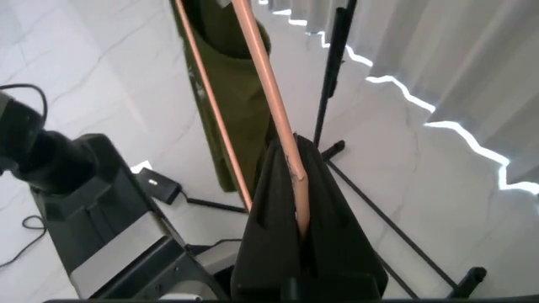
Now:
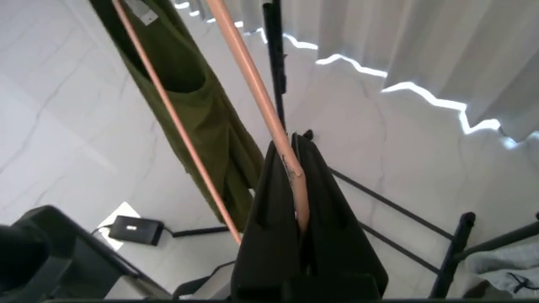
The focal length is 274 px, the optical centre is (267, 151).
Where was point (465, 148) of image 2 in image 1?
[495, 203]
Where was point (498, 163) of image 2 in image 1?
[527, 229]
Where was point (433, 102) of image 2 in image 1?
[475, 148]
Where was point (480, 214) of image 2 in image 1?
[492, 272]
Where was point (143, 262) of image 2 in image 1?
hidden
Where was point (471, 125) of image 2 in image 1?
[508, 182]
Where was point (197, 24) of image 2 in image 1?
[264, 12]
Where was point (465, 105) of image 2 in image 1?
[508, 161]
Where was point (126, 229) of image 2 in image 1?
[148, 182]
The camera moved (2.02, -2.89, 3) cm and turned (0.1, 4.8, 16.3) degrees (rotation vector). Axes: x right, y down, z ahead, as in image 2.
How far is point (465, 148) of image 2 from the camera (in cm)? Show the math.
In image 1: (495, 203)
Lens distortion: small
Without the rotation = (495, 203) rotated by (-0.1, -4.8, -16.3) degrees = (464, 141)
Disparity in y = 141 - 148 = -7 px, too small to triangulate
Estimated depth ~ 118.8 cm
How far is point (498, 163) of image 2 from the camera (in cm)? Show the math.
In image 1: (527, 229)
Lens distortion: small
Without the rotation = (527, 229) rotated by (-0.1, -4.8, -16.3) degrees = (497, 156)
Disparity in y = 156 - 163 = -7 px, too small to triangulate
Estimated depth ~ 113.7 cm
